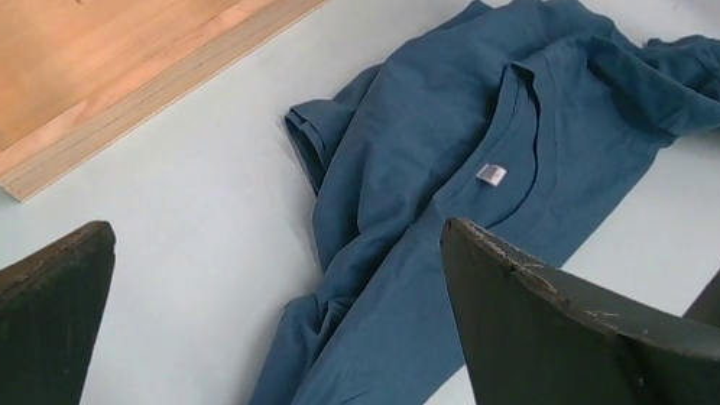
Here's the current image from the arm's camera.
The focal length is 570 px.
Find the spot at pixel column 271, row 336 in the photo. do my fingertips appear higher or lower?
The fingertips are higher in the photo.
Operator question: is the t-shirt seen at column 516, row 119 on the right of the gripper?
Yep.
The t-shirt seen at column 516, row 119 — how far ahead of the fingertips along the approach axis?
0.218m along the approach axis.
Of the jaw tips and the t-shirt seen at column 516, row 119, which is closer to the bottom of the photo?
The jaw tips are closer to the bottom edge than the t-shirt seen at column 516, row 119.
